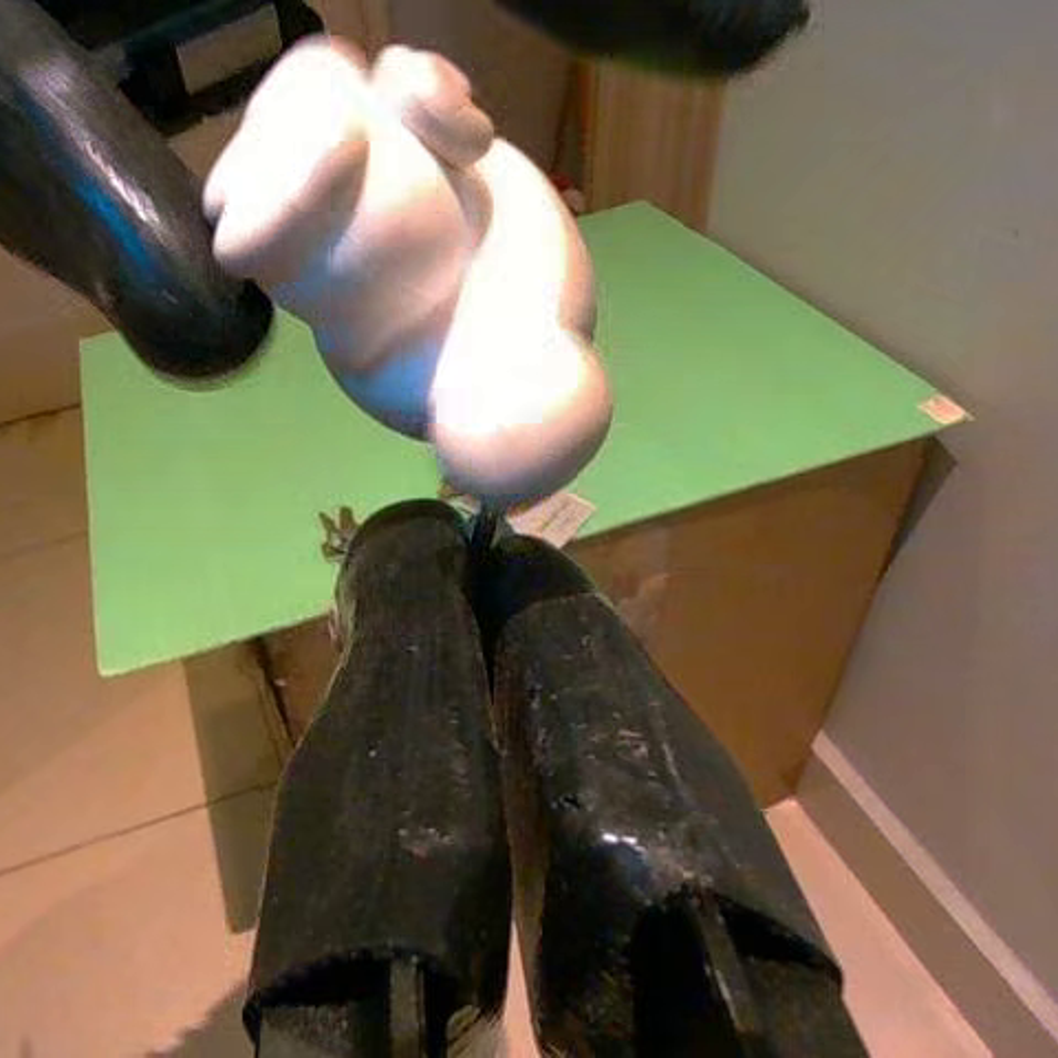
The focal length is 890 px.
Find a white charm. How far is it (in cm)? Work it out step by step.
Pixel: (364, 192)
Edges: (261, 85), (603, 438)
Size in pixels = √((603 − 261)² + (438 − 85)²) = 492 px
Physical size ≈ 4.5 cm
Distance from the camera = focal length × physical size ÷ size in pixels = 890 × 4.5 ÷ 492 = 8.1 cm
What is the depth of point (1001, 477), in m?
0.61
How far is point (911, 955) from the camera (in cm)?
81.1
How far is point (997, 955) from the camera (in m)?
0.73
